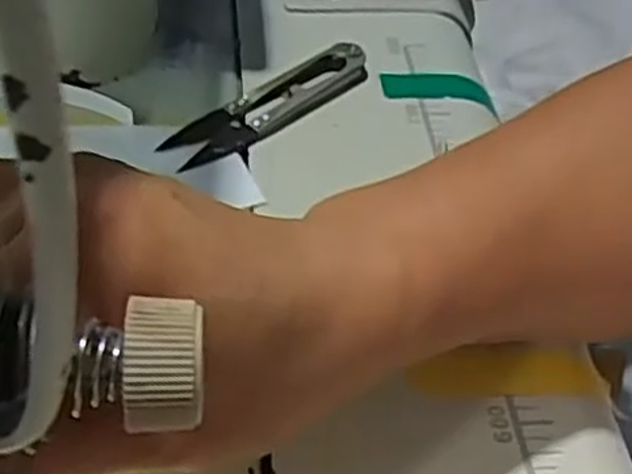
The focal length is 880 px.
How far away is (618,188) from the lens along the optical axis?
0.244 metres

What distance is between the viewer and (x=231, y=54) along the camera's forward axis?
1.290ft

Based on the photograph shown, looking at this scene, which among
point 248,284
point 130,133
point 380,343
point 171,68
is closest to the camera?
point 248,284

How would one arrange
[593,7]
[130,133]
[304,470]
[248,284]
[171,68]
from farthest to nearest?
[593,7] > [171,68] > [130,133] > [304,470] > [248,284]

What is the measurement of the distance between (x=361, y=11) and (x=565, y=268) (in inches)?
8.86

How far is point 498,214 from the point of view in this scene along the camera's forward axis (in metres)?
0.233

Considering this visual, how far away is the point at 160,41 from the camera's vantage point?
38.9 centimetres

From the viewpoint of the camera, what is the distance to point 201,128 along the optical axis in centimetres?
35.4

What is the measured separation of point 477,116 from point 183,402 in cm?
28.1

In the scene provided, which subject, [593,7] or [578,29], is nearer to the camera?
[578,29]

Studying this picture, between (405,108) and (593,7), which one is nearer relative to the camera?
(405,108)

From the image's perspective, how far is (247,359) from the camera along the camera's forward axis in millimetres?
178

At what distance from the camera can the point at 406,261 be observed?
0.703ft

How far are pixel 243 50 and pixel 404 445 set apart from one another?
0.206 metres

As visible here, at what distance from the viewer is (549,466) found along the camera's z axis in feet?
0.860

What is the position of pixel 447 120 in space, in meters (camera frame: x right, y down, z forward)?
(0.056, -0.050, 0.377)

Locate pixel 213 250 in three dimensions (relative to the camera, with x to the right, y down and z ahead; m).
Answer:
(-0.021, 0.003, 0.179)

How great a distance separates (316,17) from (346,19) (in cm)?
1.5

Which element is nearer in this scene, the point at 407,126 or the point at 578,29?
the point at 407,126

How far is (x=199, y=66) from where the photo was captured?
38.7 centimetres

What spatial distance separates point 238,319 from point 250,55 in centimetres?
23.4

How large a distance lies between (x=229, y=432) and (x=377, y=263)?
55 mm

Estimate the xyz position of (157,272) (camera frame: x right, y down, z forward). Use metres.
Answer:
(-0.031, 0.007, 0.168)
